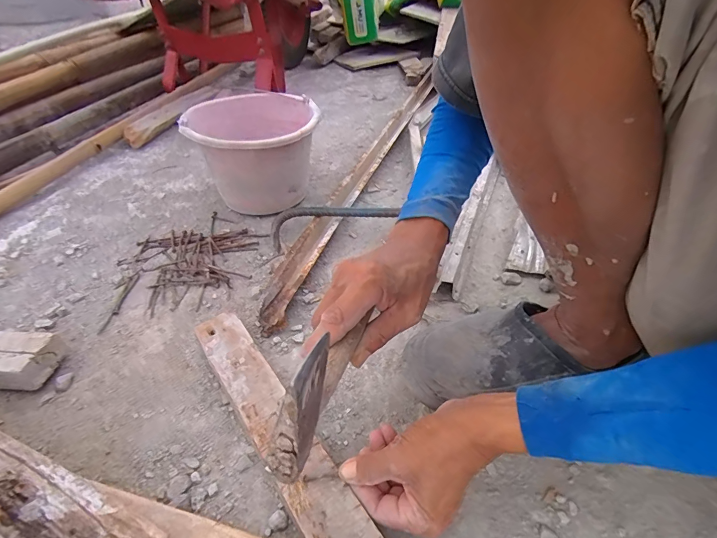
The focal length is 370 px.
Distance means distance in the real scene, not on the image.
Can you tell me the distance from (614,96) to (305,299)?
42.2cm

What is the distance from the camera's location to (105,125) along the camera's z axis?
3.290 feet

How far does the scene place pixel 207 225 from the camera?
670mm

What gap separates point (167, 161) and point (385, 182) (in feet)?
1.707

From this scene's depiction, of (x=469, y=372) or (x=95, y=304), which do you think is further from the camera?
(x=95, y=304)

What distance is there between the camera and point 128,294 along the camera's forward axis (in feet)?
1.798

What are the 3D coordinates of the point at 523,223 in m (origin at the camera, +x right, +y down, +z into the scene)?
(0.263, -0.073, 0.594)

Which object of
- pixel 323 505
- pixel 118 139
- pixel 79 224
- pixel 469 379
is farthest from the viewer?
pixel 118 139

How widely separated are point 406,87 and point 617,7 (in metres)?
1.207

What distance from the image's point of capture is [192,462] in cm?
37.1

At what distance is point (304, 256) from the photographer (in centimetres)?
58.1

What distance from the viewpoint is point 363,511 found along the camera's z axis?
30.9 cm

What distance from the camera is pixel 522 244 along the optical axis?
1.859ft

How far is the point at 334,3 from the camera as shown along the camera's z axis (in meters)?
1.564

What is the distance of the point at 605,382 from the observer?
0.845ft

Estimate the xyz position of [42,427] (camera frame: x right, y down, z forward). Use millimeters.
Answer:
(-347, 174, 411)

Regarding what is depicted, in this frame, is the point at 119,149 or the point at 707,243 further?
the point at 119,149

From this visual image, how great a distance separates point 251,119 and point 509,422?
2.204 ft

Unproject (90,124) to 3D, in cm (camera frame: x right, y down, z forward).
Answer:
(-70.0, -37.7, 97.7)

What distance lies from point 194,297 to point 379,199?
0.378m

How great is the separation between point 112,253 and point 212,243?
170 mm

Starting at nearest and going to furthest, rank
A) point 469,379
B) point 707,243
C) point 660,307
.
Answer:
point 707,243
point 660,307
point 469,379
